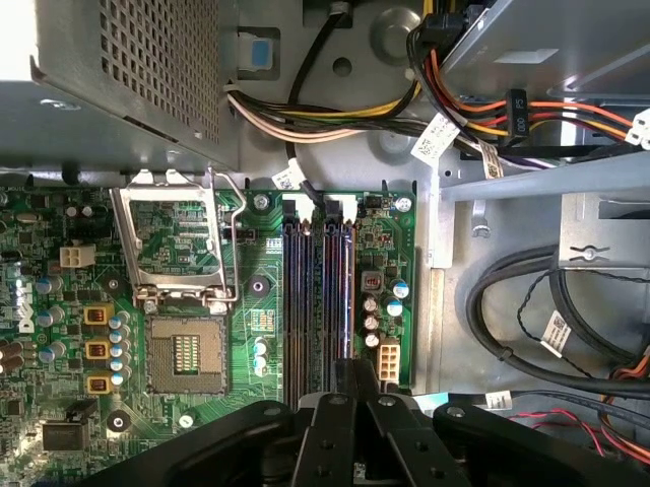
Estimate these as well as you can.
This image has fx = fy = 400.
Question: So is the motherboard at (61, 305) further from the camera than 0.4 m, would you say? Answer yes or no.
Answer: no

Question: hey which is further back, the ram at (346, 294) or the spot at pixel (536, 37)
Answer: the ram at (346, 294)

Question: Which of these is closer to the viewer: the spot at pixel (506, 193) or the spot at pixel (326, 70)?
Answer: the spot at pixel (506, 193)

Question: So how far away from us is the spot at pixel (59, 38) in this picture? A rough figure will do.
Answer: around 0.07 m

